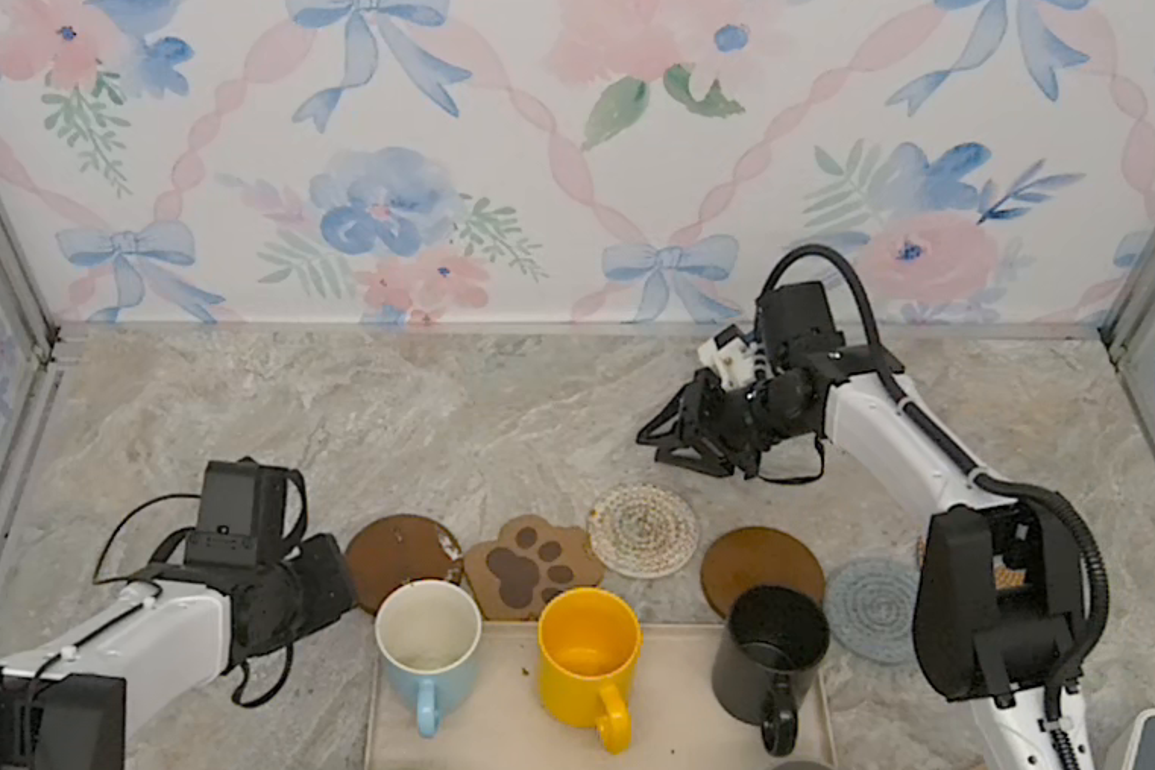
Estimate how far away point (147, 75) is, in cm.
102.7
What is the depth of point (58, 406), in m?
1.187
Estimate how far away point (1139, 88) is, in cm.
104.3
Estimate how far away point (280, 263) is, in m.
1.199
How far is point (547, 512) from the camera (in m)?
1.083
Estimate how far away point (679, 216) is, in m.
1.160
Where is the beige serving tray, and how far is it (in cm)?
(503, 740), 95.3 cm
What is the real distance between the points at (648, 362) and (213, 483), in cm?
57.4
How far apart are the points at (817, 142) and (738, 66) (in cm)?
11.8
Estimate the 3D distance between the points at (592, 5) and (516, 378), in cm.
38.1
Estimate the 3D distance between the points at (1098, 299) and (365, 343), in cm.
80.1
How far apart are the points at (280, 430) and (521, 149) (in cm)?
36.7
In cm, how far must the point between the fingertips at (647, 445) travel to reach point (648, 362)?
12.9
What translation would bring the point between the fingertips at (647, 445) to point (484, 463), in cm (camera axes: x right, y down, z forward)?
-16.0, 1.8, 0.4
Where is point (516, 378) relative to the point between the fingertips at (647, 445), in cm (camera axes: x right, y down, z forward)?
-12.9, -7.1, 7.7
